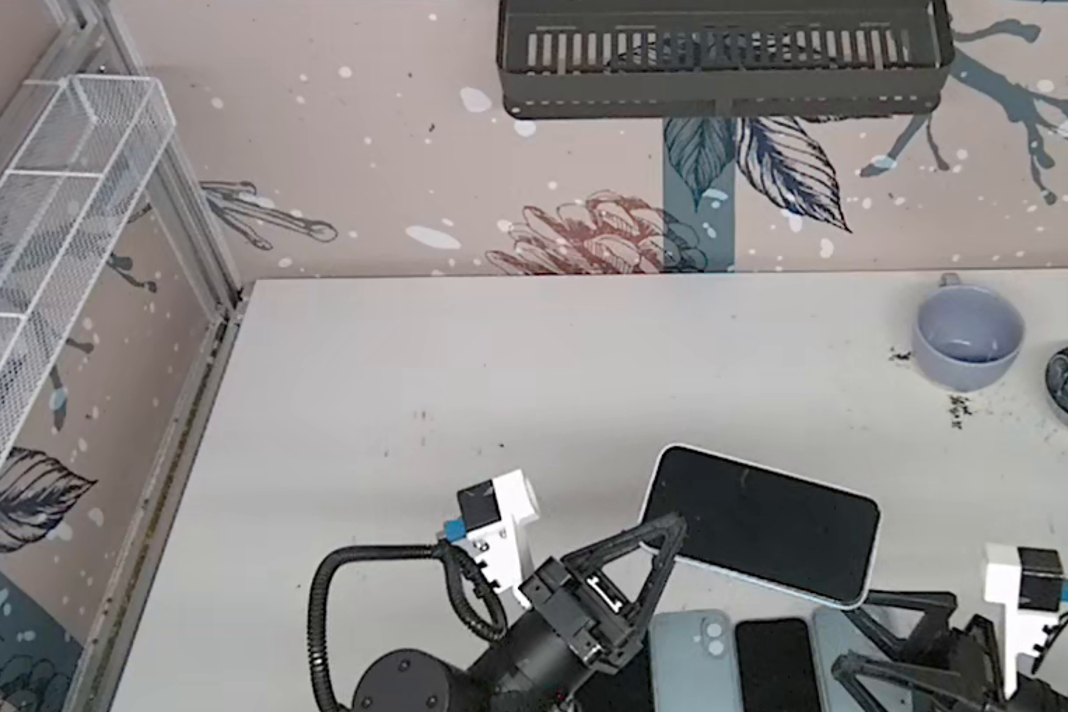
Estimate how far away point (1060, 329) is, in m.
1.214
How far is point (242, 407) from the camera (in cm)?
115.0
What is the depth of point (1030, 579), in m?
0.624
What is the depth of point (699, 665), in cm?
92.4
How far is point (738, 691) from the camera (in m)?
0.902
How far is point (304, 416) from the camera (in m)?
1.129
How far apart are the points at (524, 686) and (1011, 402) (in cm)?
72.1
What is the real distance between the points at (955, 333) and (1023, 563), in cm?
55.4
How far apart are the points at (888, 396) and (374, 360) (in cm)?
59.1
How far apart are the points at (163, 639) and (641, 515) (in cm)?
57.1
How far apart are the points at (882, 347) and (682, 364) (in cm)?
23.6
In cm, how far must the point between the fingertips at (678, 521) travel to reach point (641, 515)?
2.4
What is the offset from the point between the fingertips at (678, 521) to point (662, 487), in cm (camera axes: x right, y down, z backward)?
-1.0, -2.1, -0.4
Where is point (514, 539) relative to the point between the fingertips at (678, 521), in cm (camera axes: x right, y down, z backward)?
-10.5, 1.0, 1.0
